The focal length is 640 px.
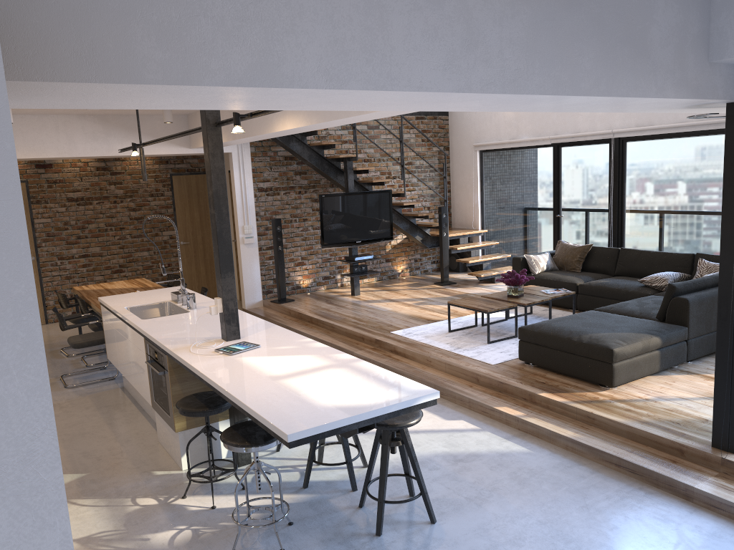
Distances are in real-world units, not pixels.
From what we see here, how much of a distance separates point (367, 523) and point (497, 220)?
24.4ft

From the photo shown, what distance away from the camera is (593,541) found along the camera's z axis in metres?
3.35

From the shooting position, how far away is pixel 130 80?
5.80 ft

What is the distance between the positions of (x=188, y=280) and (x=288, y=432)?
328 inches

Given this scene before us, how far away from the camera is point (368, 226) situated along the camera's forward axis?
9165mm

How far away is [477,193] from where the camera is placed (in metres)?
10.5

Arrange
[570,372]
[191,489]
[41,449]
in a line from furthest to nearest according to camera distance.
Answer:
[570,372], [191,489], [41,449]

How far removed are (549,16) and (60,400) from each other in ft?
18.0

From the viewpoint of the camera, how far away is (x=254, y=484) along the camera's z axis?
4.17m

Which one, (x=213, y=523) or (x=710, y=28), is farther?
(x=213, y=523)

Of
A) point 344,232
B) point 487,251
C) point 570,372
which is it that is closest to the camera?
point 570,372

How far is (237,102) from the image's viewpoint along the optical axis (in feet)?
7.56

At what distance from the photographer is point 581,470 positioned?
4115mm

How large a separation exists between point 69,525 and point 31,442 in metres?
0.16

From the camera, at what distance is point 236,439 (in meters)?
3.33

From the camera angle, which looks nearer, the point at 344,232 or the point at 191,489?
the point at 191,489

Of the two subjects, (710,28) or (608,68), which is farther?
(710,28)

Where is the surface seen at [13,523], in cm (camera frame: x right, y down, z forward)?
(-56, 38, 100)

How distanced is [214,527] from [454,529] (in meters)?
1.37

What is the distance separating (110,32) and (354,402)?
1.90 meters

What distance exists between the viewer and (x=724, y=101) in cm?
343

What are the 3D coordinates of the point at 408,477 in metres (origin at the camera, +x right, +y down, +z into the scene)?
(0.25, 1.16, 3.81)

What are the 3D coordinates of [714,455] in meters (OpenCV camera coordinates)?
(2.08, 1.03, 3.81)
